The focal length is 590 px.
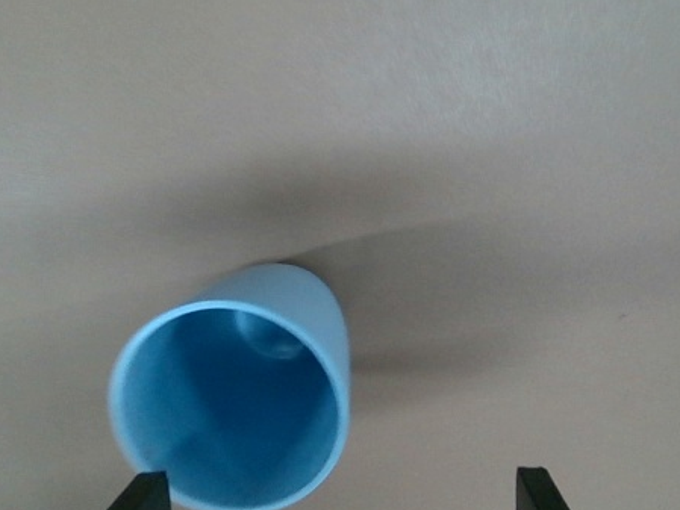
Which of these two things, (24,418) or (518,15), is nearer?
(518,15)

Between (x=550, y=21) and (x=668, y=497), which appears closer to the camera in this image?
(x=550, y=21)

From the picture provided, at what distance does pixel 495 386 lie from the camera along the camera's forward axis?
11.54 inches

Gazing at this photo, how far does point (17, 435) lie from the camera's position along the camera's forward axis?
32.5 cm

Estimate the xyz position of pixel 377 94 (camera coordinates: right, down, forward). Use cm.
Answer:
(1.8, -7.3, 26.8)

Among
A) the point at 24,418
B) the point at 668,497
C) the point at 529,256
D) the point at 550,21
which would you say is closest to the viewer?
the point at 550,21

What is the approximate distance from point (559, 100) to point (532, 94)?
0.042 feet

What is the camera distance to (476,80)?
10.32 inches

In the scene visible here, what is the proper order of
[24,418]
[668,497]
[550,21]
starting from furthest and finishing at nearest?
[24,418] > [668,497] > [550,21]

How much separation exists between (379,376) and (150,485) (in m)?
0.169

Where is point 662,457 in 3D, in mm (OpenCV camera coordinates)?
(170, 107, 293)

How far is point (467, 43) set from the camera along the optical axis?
259mm

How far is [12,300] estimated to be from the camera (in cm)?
30.8

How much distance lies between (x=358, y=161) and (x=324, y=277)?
5.9 centimetres

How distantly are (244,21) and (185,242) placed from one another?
10.7 cm

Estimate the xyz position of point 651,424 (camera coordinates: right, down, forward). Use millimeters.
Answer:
(162, 88, 290)

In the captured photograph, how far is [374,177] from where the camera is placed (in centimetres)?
27.6

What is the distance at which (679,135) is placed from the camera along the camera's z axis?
25.8 centimetres

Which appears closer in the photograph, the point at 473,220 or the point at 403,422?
the point at 473,220

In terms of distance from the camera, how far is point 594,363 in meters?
0.286

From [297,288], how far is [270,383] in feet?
0.212

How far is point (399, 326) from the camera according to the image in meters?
0.291

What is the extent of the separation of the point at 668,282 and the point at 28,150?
1.033 feet
